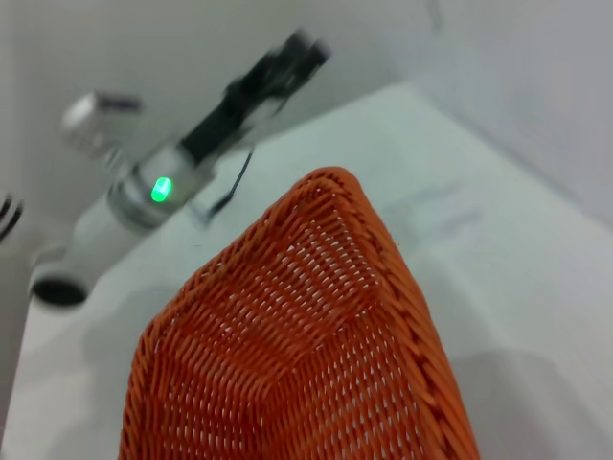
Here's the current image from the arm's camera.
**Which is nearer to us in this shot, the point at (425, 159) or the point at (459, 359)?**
Closer: the point at (459, 359)

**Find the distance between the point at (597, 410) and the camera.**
It's 39.7cm away.

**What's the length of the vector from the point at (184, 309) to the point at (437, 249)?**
About 25.3cm.

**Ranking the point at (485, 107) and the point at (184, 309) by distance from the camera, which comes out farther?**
Looks like the point at (485, 107).

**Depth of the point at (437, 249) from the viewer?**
Roughly 58.1cm.

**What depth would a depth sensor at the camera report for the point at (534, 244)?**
Depth: 54.2cm.

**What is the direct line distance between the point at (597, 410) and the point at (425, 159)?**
Straight line: 38.2cm.

